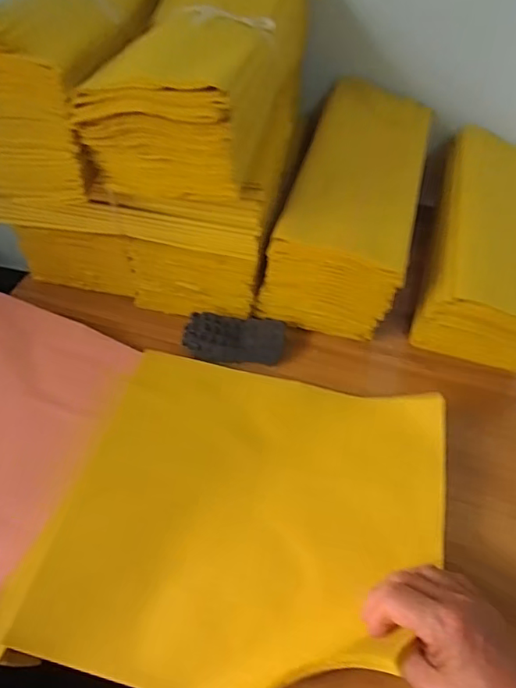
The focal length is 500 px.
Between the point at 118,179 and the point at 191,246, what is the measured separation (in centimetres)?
10.2

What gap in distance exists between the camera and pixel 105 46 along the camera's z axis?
0.45 metres

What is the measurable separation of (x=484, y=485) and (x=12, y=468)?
0.45m

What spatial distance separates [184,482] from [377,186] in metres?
0.36

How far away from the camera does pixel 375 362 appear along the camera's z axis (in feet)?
1.88

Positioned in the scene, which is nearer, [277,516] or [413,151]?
[277,516]

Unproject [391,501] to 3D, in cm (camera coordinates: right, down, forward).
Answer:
(11.5, 13.7, 42.6)

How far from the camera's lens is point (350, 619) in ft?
1.24

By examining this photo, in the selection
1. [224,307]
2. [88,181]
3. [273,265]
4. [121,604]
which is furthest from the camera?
[224,307]

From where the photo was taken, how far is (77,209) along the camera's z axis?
1.734 ft

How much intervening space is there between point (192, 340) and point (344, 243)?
0.19 m

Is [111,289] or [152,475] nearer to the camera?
[152,475]

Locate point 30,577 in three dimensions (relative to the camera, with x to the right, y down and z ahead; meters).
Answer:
(-0.182, 0.187, 0.383)

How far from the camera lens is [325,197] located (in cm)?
53.0

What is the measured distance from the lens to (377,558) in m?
0.40

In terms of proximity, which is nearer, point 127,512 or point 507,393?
point 127,512

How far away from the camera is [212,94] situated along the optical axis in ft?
1.28

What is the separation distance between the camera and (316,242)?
0.50 metres

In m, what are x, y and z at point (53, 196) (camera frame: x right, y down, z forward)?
(-0.208, -0.149, 0.509)

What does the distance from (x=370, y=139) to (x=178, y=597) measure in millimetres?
514

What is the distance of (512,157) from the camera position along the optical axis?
0.65 metres

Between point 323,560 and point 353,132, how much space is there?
0.46m

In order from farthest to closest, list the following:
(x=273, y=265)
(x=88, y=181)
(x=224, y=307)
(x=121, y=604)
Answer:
(x=224, y=307)
(x=273, y=265)
(x=88, y=181)
(x=121, y=604)
